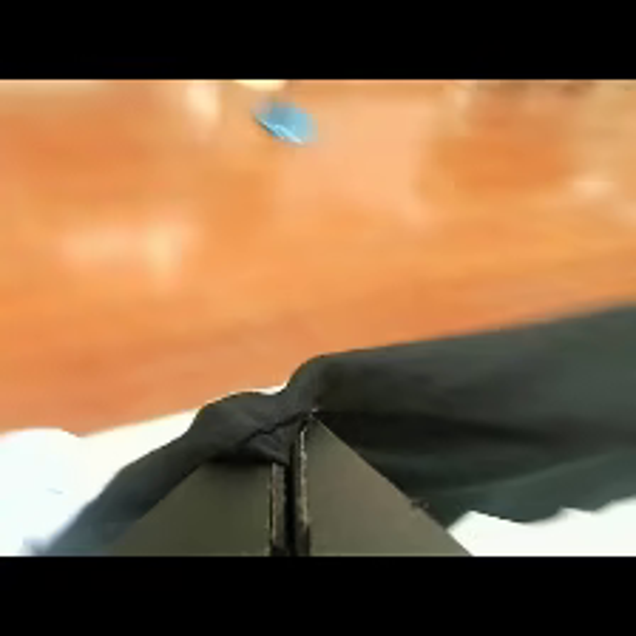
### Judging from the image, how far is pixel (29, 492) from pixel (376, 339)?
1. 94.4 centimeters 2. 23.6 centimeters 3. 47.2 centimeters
3.

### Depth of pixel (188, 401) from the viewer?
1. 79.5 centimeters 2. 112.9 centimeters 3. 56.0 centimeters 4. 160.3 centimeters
1.

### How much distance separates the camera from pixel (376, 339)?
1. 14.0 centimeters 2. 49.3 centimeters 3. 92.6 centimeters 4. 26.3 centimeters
3.

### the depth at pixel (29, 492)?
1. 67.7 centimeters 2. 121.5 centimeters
1.

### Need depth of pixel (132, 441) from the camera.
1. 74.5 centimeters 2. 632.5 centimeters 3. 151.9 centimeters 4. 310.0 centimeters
1.

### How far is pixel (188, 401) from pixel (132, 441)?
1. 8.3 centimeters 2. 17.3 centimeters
1.

